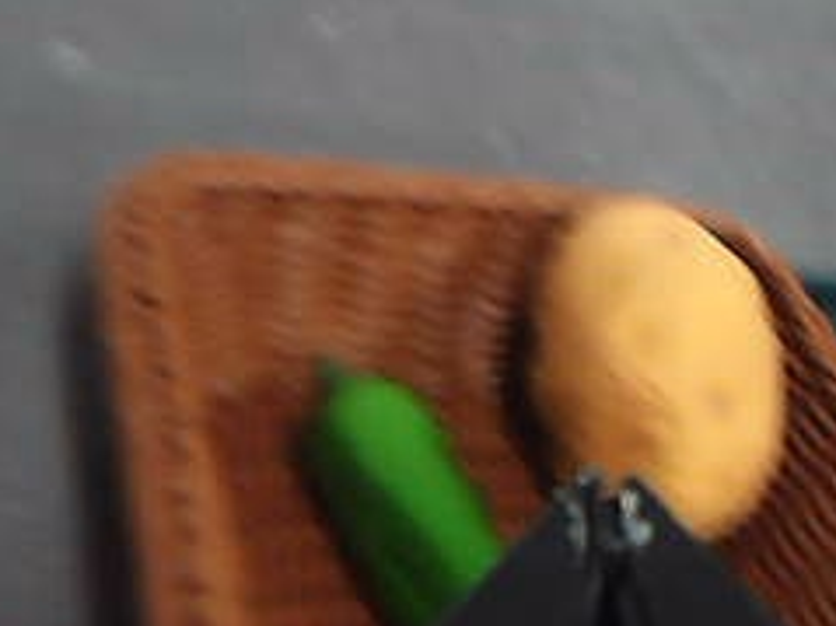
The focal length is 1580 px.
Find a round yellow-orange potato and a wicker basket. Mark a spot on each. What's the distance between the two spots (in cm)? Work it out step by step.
Round yellow-orange potato: at (655, 330), depth ≈ 39.6 cm
Wicker basket: at (243, 264), depth ≈ 40.1 cm
Difference in the image plane ≈ 10.5 cm
Depth difference = 40.1 − 39.6 = 0.5 cm
Total distance = √(difference in the image plane² + depth difference²) = √(10.5² + 0.5²) = 10.5 cm
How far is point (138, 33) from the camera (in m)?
0.544
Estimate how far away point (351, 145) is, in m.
0.540
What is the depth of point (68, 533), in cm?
37.3
